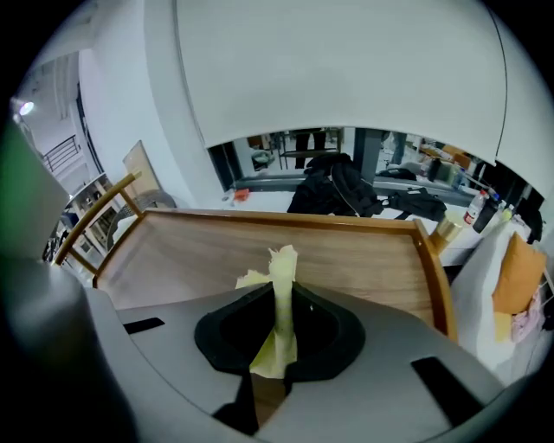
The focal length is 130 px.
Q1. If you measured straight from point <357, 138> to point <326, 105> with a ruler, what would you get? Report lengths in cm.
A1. 31.4 cm

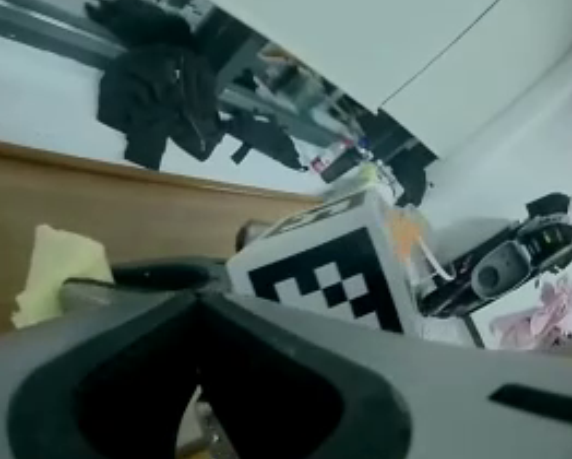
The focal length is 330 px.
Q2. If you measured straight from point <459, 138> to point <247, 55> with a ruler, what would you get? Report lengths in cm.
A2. 228.6 cm

